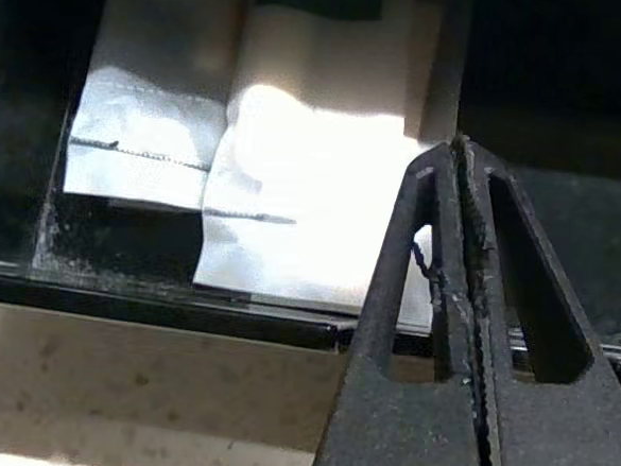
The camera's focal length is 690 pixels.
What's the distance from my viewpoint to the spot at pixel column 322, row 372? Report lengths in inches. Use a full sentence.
Seen from the camera, the spot at pixel column 322, row 372 lies at a depth of 6.9 inches.
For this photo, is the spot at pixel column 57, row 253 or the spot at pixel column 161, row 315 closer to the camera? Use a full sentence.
In the depth comparison of the spot at pixel column 57, row 253 and the spot at pixel column 161, row 315, the closer one is the spot at pixel column 161, row 315.
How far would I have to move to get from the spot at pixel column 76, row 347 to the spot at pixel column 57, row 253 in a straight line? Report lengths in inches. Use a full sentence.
The actual distance between the spot at pixel column 76, row 347 and the spot at pixel column 57, row 253 is close to 1.2 inches.
